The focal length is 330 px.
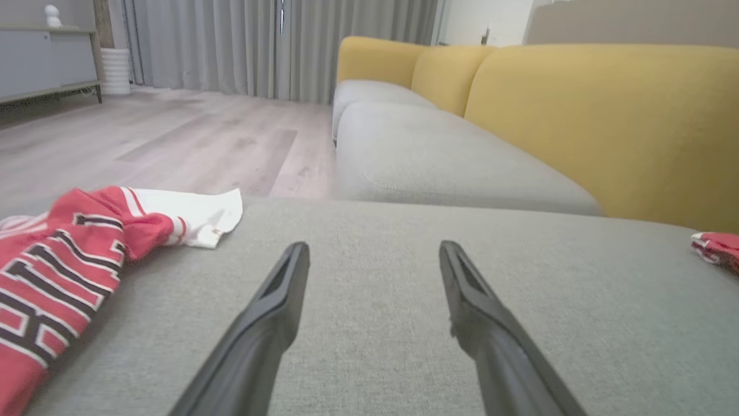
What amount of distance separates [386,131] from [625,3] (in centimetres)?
100.3

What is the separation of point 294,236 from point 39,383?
20.5 cm

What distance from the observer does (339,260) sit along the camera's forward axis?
29.5 cm

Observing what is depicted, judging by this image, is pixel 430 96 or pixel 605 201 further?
pixel 430 96

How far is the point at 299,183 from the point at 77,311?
129.4cm

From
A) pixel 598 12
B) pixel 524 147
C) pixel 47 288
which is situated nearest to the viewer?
pixel 47 288

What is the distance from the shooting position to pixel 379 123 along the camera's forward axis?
103.3cm

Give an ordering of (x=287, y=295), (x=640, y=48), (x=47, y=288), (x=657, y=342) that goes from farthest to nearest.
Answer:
(x=640, y=48) > (x=657, y=342) > (x=47, y=288) > (x=287, y=295)

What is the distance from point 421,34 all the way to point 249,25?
1697 millimetres

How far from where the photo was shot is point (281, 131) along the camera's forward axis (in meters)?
2.25

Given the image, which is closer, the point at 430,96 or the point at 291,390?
the point at 291,390

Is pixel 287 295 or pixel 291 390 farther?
pixel 291 390

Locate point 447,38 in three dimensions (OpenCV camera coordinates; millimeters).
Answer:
(686, -1495, 2950)

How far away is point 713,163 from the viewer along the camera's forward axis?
60.7cm

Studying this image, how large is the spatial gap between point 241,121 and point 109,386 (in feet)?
8.11

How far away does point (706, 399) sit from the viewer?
202 mm

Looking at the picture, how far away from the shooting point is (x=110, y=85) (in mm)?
2603

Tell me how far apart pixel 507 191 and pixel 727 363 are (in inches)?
18.10

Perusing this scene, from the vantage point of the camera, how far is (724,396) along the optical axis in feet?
0.68

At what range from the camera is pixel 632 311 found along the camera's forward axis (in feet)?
0.90

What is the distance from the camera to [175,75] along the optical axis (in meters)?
3.34

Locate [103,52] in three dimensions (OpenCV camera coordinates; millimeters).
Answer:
(-2004, -1172, 2473)

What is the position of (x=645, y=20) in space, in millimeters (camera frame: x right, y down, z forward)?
(889, -606, 1039)
